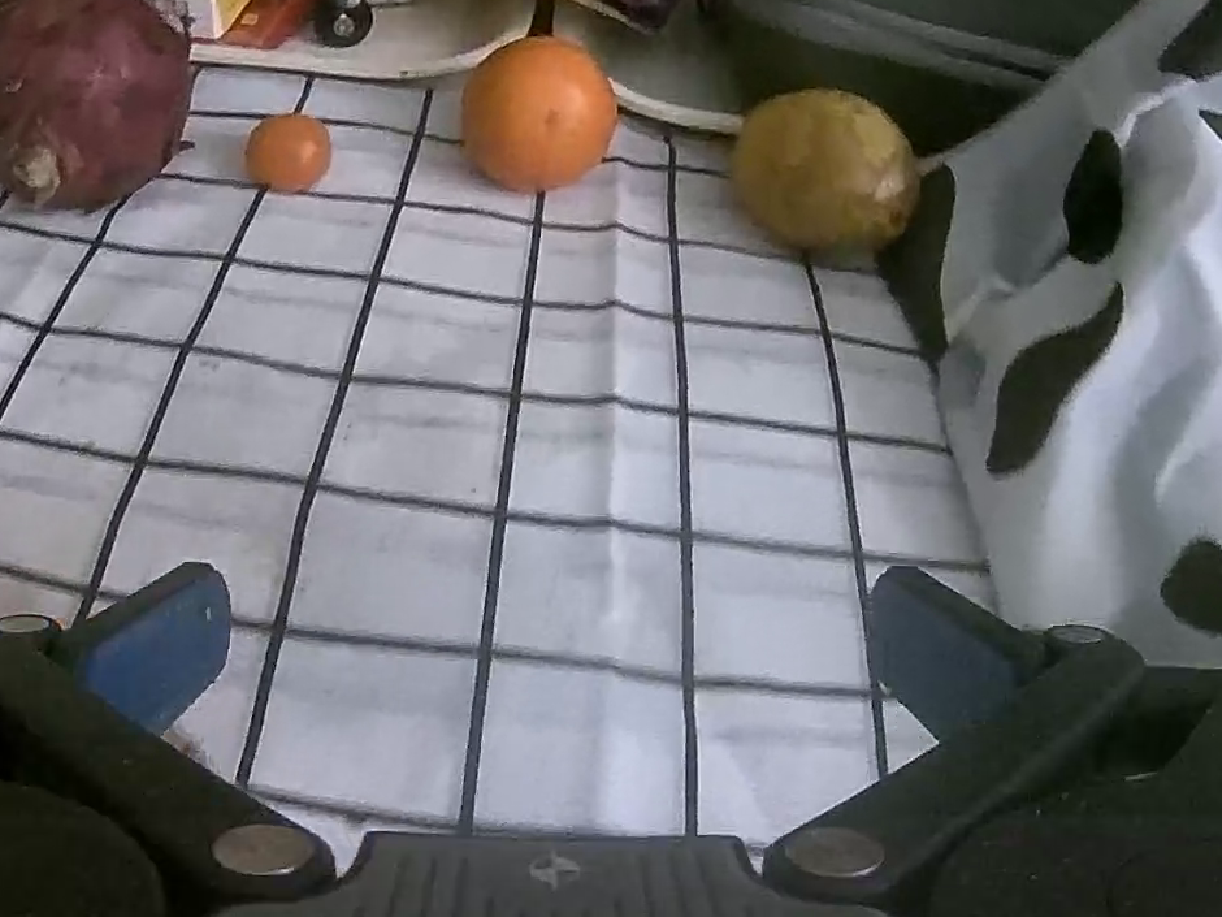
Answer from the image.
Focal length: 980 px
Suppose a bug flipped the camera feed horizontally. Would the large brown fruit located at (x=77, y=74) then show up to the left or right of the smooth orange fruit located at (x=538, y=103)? right
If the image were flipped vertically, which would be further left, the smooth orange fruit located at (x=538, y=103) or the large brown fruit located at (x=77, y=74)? the large brown fruit
